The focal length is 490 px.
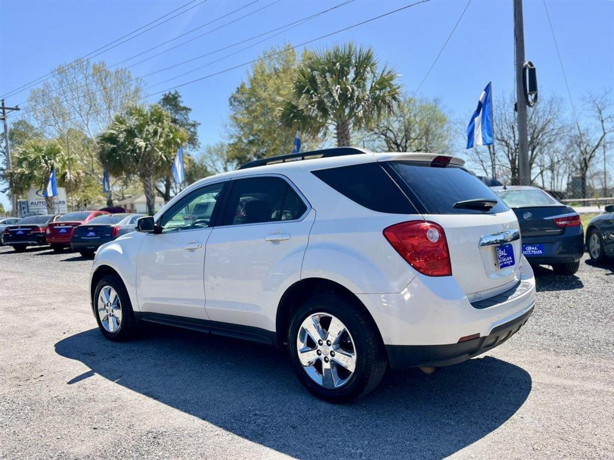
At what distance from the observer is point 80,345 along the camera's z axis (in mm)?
5277

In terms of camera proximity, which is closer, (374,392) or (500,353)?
(374,392)

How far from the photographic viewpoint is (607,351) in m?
4.42

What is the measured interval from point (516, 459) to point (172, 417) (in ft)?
7.30

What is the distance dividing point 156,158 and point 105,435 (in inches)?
883

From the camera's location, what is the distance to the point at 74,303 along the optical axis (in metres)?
7.68

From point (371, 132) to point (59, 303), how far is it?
2903 cm

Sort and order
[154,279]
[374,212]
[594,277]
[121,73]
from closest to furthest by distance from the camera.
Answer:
[374,212] < [154,279] < [594,277] < [121,73]

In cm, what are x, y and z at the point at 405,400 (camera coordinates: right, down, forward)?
(72, 125, 355)

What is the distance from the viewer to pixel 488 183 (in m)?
11.6

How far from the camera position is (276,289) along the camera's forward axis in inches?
145

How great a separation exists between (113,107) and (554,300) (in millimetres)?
36403

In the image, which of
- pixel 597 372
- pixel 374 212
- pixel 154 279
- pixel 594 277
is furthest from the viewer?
pixel 594 277

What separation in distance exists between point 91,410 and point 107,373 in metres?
0.82

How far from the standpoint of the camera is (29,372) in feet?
14.5

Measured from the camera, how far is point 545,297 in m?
6.49

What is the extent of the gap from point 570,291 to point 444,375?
3.77 m

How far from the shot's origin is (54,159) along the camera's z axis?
30.9m

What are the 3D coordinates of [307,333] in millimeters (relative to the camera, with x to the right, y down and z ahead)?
(2, 758, 3564)

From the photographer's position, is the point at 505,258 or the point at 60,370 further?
the point at 60,370

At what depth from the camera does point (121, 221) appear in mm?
14836

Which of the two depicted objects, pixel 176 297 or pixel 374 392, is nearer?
pixel 374 392

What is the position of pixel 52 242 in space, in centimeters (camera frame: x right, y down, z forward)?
(-885, 45, 1692)
